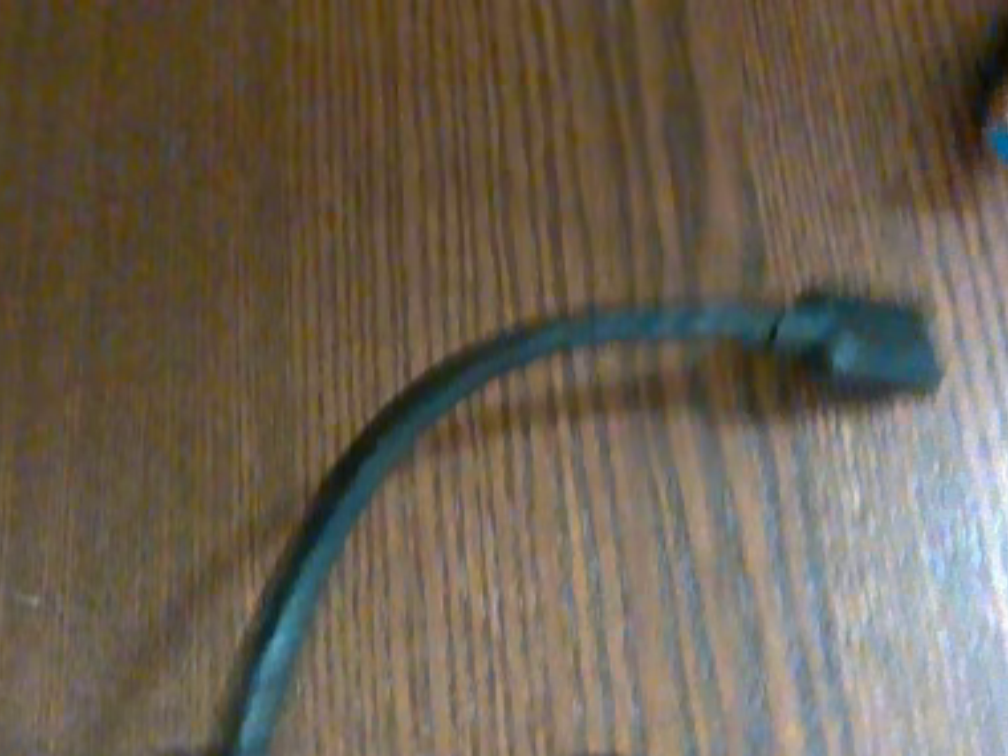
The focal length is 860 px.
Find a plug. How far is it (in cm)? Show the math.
Pixel: (860, 343)
Opposite edges: (774, 333), (934, 353)
Size in pixels = √((934 − 774)² + (353 − 333)²) = 161 px
True size ≈ 2.5 cm
Depth = focal length × true size / size in pixels = 860 × 2.5 / 161 = 13.4 cm
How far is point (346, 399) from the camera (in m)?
0.163
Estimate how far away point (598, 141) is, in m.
0.164
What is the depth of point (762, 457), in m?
0.143
